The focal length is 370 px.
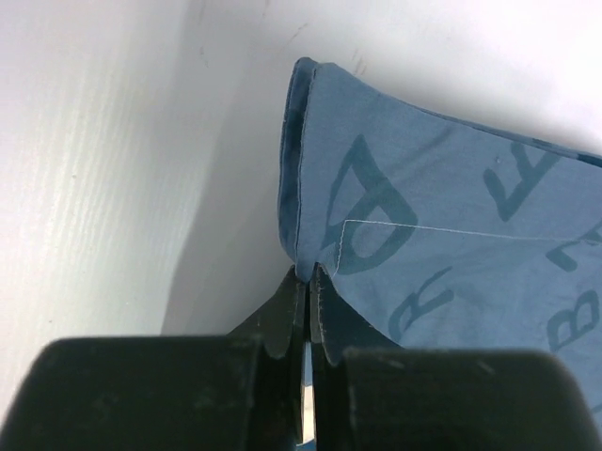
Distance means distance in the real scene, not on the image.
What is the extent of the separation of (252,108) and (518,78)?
0.518 feet

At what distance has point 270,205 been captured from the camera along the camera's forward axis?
20.8 cm

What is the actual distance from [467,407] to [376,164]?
17.8 centimetres

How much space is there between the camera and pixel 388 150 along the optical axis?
19.7 cm

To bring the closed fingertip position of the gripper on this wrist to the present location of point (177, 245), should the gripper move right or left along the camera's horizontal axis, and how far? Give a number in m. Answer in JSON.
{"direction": "left", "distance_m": 0.072}

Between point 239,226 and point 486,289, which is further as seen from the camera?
point 486,289

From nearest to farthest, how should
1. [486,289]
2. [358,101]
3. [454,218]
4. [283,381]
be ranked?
[283,381]
[358,101]
[454,218]
[486,289]

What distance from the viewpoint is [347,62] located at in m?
0.190

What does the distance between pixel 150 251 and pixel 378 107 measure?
0.143 m

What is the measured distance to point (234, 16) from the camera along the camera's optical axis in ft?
0.563

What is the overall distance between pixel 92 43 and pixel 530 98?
0.239m

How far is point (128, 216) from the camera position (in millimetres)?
193

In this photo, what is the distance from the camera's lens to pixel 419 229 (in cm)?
22.7

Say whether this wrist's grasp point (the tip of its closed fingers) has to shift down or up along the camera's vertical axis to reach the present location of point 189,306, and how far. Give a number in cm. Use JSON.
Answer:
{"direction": "down", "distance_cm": 2.9}

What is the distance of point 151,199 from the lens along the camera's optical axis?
7.58 inches

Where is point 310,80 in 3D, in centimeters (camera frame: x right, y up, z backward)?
(0.2, 6.9, -17.4)

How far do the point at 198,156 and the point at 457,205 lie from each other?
0.155 metres

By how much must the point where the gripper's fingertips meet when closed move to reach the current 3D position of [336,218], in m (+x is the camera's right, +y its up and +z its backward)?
(0.016, 0.023, -0.057)

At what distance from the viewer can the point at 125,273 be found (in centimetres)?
20.3

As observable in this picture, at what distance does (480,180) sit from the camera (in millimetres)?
221

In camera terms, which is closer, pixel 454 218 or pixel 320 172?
pixel 320 172

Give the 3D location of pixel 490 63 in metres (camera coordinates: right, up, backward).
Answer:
(0.105, 0.093, -0.208)

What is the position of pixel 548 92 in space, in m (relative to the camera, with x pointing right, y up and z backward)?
(0.149, 0.082, -0.222)

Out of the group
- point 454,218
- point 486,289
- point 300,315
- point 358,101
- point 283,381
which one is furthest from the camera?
point 486,289

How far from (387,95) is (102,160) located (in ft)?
0.478

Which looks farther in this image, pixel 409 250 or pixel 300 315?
pixel 409 250

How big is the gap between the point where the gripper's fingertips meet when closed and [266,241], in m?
0.071
